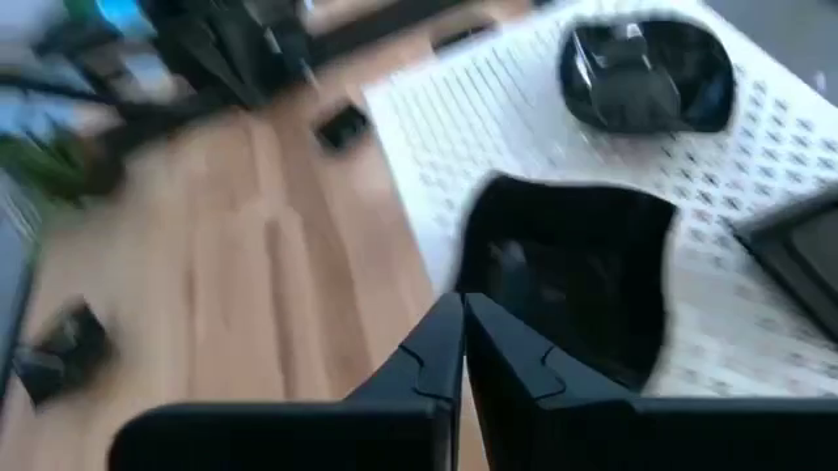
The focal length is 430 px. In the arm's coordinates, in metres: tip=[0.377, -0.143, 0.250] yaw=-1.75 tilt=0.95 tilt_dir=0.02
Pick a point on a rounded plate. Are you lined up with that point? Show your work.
Rounded plate: pixel (644, 75)
Going straight down, the gripper lands at: (533, 437)
Error right in the picture ≈ 0.093 m
Error up in the picture ≈ 0.160 m
Picture right, in the arm's axes = (cos(yaw), sin(yaw)) = (cos(-1.75), sin(-1.75)) = (-0.178, -0.984)
Picture up, in the arm's axes = (-sin(yaw), cos(yaw)) = (0.984, -0.178)
Move = error right × picture right + error up × picture up = 0.093 × (-0.178, -0.984) + 0.160 × (0.984, -0.178) = (0.141, -0.120) m
New position = tip + move = (0.377, -0.143) + (0.141, -0.120) = (0.518, -0.263) m
Distance to move = √(0.141² + (-0.120)²) = 0.185 m
Lined up (within 0.02 m)? 0.185 ≥ 0.02, so no
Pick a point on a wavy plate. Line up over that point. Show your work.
Wavy plate: pixel (568, 283)
Going straight down, the gripper lands at: (533, 437)
Error right in the picture ≈ 0.033 m
Error up in the picture ≈ 0.045 m
Picture right, in the arm's axes = (cos(yaw), sin(yaw)) = (cos(-1.75), sin(-1.75)) = (-0.178, -0.984)
Picture up, in the arm's axes = (-sin(yaw), cos(yaw)) = (0.984, -0.178)
Move = error right × picture right + error up × picture up = 0.033 × (-0.178, -0.984) + 0.045 × (0.984, -0.178) = (0.038, -0.040) m
New position = tip + move = (0.377, -0.143) + (0.038, -0.040) = (0.415, -0.183) m
Distance to move = √(0.038² + (-0.040)²) = 0.055 m
Lined up before moving (within 0.02 m)? 0.055 ≥ 0.02, so no
